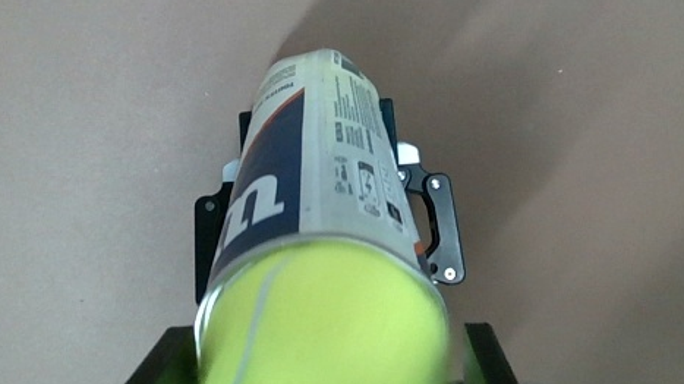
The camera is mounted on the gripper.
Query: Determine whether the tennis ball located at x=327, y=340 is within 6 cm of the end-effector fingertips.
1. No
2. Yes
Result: 2. Yes
